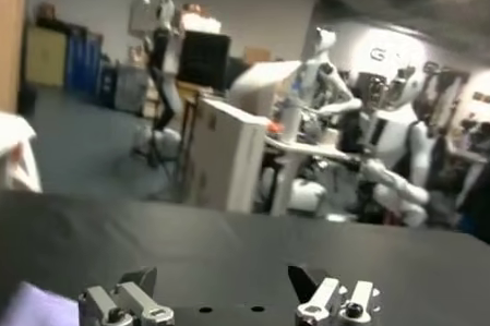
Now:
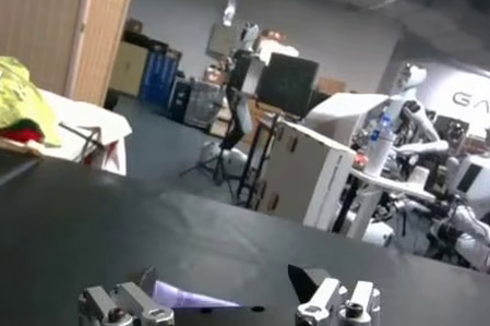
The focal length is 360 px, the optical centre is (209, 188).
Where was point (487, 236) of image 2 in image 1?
[395, 183]
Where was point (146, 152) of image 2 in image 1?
[76, 144]
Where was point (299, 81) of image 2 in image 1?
[214, 56]
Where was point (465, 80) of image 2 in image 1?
[379, 36]
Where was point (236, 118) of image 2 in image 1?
[164, 98]
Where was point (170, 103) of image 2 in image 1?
[98, 89]
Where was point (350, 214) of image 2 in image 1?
[280, 177]
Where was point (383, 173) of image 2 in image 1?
[299, 139]
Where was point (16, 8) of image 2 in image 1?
out of view
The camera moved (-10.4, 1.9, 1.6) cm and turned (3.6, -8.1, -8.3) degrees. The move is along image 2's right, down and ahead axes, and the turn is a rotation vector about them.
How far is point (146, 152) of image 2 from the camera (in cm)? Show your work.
In image 1: (76, 144)
Lens distortion: small
Corrected for the turn = (76, 144) rotated by (-3.6, 8.1, 8.3) degrees = (138, 154)
Shift in x = 138 - 146 = -8 px, too small to triangulate
Depth: about 391.5 cm
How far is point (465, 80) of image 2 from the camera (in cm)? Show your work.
In image 1: (379, 36)
Lens distortion: small
Corrected for the turn = (379, 36) rotated by (-3.6, 8.1, 8.3) degrees = (462, 81)
Shift in x = 462 - 465 = -3 px, too small to triangulate
Depth: about 618.7 cm
